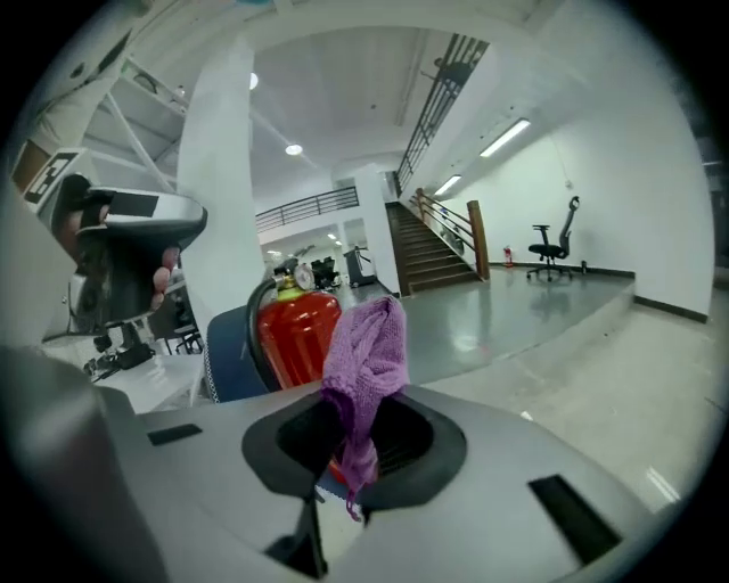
Where in the image do you see any extinguisher, and how far from the camera (in feet)? It may not be in the frame, in which case answer not visible.
=> (295, 336), 0.6 feet
Depth reading at point (504, 315)?
=> 3.6 feet.
In this picture, how far from the camera is point (299, 179)?
=> 18.0 feet.
